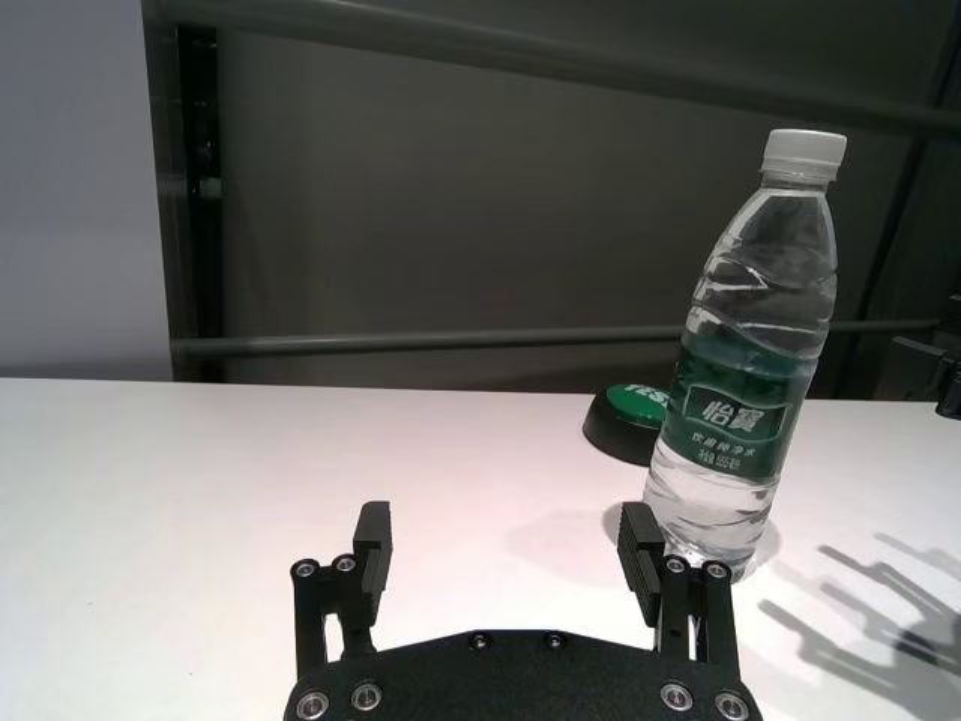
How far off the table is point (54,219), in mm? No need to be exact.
122

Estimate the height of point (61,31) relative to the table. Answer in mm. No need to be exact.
248

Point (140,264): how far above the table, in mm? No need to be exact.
89

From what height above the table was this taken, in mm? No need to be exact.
206

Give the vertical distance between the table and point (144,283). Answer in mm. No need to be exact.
74

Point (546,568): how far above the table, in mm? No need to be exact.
0

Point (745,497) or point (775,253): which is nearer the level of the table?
point (745,497)

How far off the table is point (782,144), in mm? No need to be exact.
219

